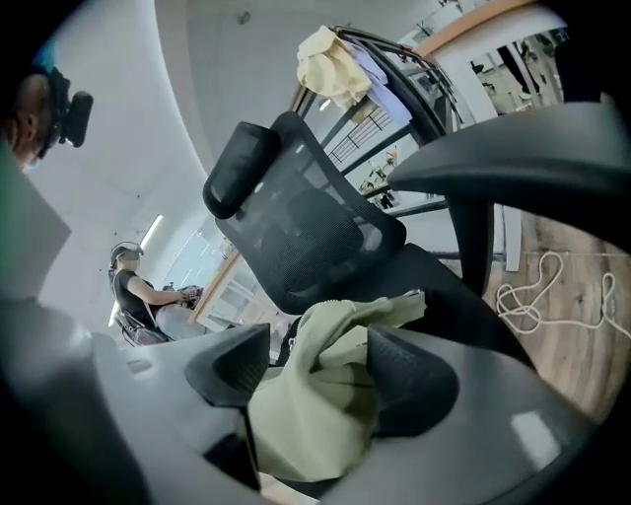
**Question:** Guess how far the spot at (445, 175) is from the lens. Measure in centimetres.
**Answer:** 7.3

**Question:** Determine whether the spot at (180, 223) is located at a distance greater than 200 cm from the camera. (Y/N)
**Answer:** Y

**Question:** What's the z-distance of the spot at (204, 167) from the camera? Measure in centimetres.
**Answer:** 183.7

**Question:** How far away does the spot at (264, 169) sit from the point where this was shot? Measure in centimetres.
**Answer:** 43.4

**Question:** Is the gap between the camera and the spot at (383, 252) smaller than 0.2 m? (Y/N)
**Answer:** N

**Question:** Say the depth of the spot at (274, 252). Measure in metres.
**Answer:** 0.474

